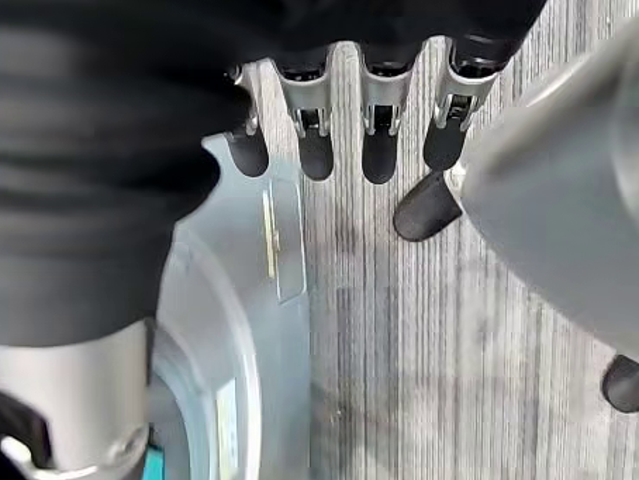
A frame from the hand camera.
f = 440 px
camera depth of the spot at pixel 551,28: 52 cm
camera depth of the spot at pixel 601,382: 51 cm
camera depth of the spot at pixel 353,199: 57 cm
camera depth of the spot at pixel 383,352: 57 cm
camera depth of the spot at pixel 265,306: 41 cm
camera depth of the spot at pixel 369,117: 15 cm
